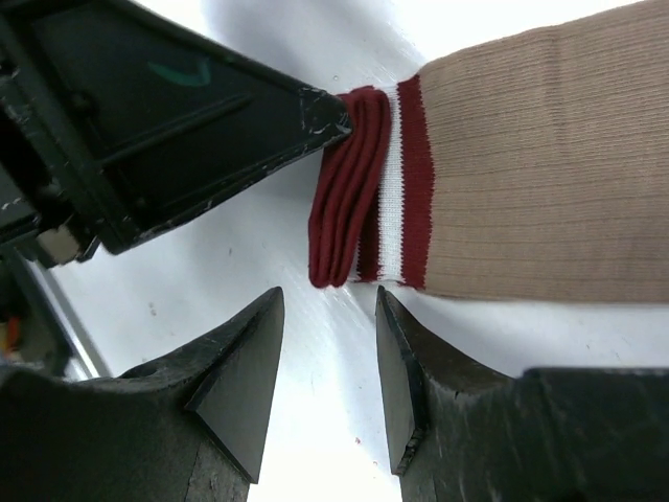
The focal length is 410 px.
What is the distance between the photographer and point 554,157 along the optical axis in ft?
0.404

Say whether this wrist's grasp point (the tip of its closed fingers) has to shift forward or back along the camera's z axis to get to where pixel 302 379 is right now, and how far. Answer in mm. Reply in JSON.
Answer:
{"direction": "forward", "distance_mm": 45}

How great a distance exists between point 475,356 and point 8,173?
0.482 feet

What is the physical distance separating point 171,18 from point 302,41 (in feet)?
0.281

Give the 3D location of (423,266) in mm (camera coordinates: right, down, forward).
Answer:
(30, 6, 151)

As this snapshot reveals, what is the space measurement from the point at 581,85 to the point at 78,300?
13.26 inches

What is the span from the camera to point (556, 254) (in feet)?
0.418

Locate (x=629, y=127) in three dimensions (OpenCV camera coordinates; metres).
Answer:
(0.079, -0.034, 0.112)

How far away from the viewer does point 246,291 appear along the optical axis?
0.206 m

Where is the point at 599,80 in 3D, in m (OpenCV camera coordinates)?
(0.072, -0.048, 0.114)

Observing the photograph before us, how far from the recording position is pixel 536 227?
129 millimetres

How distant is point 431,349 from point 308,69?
0.125 metres

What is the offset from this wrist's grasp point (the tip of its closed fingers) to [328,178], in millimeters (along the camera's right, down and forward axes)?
(0, -45, 4)

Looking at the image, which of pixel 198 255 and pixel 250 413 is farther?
pixel 198 255

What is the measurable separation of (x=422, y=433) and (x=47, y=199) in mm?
105

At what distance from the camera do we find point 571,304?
0.417 feet

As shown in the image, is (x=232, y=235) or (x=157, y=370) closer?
(x=157, y=370)

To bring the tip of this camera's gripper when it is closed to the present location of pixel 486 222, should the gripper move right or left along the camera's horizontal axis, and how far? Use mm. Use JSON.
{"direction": "right", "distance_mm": 53}

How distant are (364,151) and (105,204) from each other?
0.279 ft

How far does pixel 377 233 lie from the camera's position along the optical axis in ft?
0.519

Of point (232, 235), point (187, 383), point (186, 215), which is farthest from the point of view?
point (232, 235)

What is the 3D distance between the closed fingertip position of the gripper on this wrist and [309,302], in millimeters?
37

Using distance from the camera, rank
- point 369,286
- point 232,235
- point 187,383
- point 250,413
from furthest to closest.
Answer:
point 232,235 > point 369,286 > point 250,413 > point 187,383

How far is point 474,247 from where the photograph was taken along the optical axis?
141mm

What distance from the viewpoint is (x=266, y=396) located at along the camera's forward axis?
11.9 cm

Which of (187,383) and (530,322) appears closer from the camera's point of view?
(187,383)

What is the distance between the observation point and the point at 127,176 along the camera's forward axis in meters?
0.117
